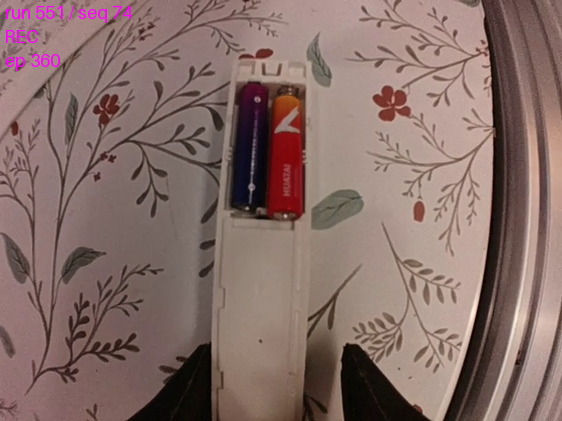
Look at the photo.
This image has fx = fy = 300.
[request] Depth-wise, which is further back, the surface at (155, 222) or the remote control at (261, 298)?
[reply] surface at (155, 222)
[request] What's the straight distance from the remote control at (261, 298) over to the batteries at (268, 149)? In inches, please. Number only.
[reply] 1.8
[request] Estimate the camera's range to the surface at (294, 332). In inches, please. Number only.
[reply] 3.3
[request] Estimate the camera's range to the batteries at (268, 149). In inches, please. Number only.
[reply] 3.7
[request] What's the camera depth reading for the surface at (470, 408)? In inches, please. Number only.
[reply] 4.0
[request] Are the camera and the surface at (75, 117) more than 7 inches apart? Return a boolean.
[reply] False
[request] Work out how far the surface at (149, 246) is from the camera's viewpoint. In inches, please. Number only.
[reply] 4.3
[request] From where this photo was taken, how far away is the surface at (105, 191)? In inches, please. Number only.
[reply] 4.5
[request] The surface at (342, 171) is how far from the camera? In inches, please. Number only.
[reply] 4.6
